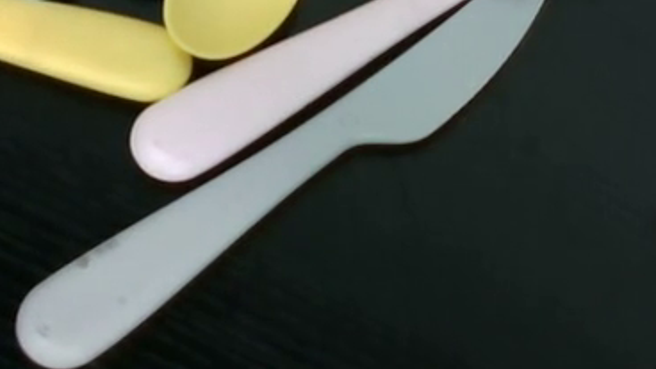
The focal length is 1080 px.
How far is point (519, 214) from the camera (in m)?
0.279
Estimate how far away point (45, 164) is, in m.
0.270
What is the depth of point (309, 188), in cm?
27.5
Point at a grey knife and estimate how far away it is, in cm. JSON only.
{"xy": [86, 305], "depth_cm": 24.9}
